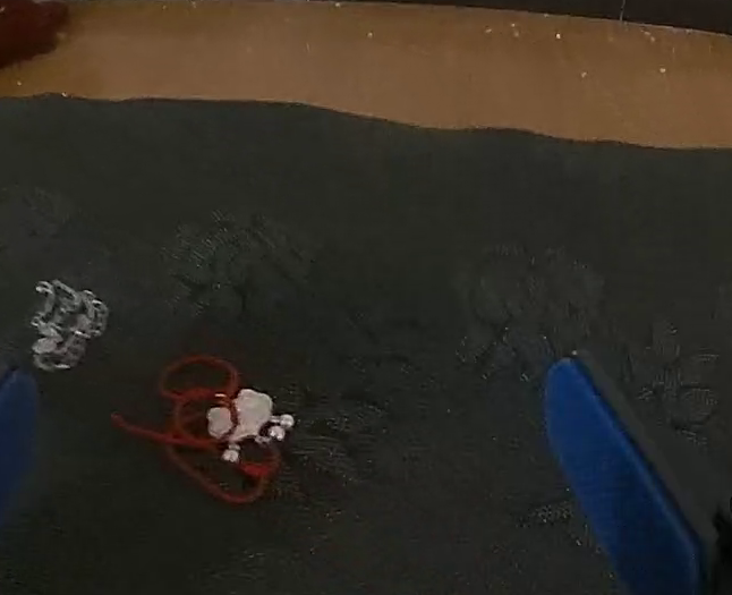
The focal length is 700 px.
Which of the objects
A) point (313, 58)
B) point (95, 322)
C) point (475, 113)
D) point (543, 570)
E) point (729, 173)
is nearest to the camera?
point (543, 570)

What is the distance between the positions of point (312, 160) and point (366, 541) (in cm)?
26.0

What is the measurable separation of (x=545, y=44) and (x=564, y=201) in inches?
44.34

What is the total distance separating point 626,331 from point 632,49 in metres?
1.262

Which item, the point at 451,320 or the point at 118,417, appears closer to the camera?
the point at 118,417

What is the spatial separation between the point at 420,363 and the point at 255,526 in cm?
11.5

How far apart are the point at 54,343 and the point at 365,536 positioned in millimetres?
196

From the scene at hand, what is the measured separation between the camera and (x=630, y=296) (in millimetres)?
371

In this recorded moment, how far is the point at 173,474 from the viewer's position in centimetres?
30.4

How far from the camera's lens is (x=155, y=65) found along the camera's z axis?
1.381 meters

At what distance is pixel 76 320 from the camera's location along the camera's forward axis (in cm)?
36.2

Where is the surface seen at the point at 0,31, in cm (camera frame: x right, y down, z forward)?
(-86.2, -60.7, 137.8)

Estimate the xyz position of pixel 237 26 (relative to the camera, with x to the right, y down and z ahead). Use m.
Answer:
(-0.292, -0.617, 1.479)

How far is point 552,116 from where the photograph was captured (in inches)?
48.46

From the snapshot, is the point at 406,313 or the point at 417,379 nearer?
the point at 417,379

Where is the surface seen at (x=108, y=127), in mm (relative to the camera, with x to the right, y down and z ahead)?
(-192, -124, 480)

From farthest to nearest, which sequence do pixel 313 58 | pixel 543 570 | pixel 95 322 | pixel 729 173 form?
pixel 313 58 > pixel 729 173 > pixel 95 322 > pixel 543 570

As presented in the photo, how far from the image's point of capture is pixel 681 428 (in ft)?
1.028

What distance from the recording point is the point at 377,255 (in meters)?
0.394

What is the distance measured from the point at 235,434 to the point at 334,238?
142mm

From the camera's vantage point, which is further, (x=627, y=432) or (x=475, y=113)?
(x=475, y=113)

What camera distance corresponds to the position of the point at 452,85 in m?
1.302

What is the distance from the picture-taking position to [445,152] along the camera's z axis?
455 mm
